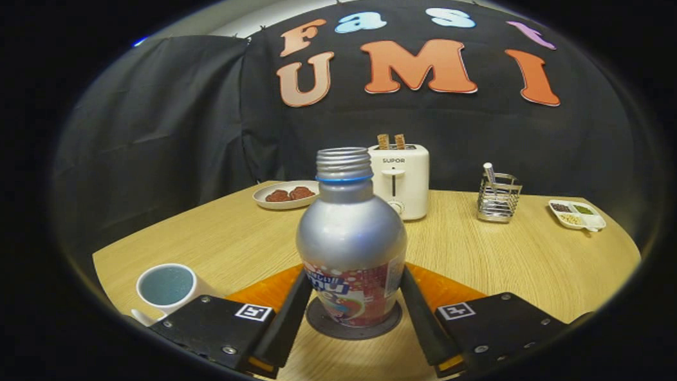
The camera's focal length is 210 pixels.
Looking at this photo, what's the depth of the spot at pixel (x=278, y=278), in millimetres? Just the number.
125
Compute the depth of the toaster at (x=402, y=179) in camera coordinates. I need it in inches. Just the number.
15.1
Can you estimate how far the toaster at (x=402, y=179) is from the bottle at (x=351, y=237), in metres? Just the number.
0.308
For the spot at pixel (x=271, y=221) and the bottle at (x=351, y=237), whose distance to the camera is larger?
spot at pixel (x=271, y=221)
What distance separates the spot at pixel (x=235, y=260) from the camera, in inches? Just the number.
11.9
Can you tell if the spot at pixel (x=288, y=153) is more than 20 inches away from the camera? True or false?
true
